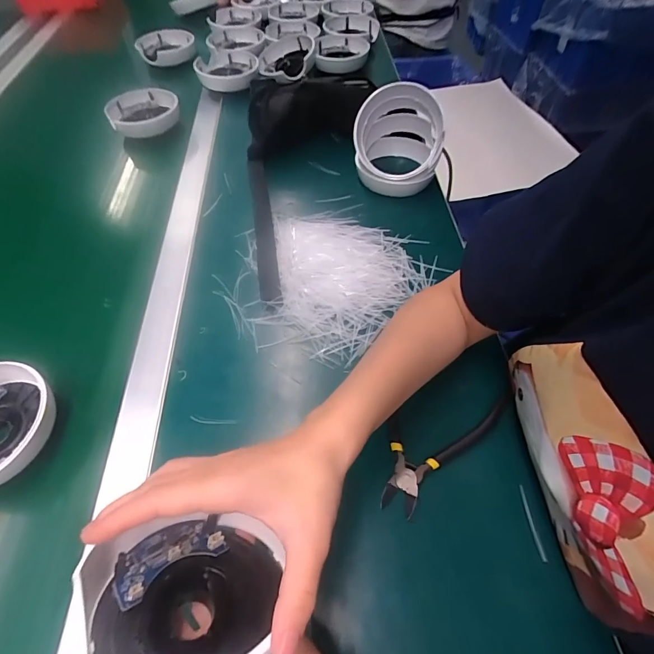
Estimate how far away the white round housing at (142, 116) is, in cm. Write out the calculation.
Endpoints: (105, 116), (179, 103)
True size ~ 12.8 cm
Size in the image = sqrt((179 - 105)**2 + (116 - 103)**2) = 75 px
Focal length ~ 380 px
Depth = focal length * true size / size in the image = 380 * 12.8 / 75 = 64.9 cm
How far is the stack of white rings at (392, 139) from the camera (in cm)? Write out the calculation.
Endpoints: (398, 81), (398, 197)
True size ~ 16.4 cm
Size in the image = 197 - 81 = 116 px
Depth = focal length * true size / size in the image = 380 * 16.4 / 116 = 53.7 cm
